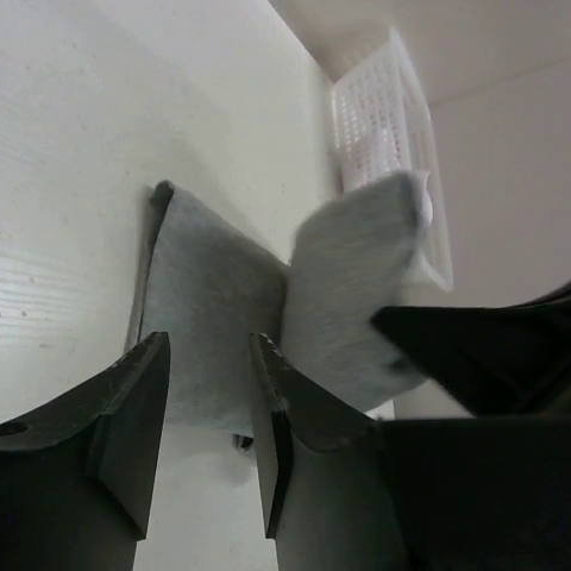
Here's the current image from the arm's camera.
Would the hand remain short of the grey fabric located at (x=214, y=290) following a 90 mm forward move along its axis? Answer in JSON.
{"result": true}

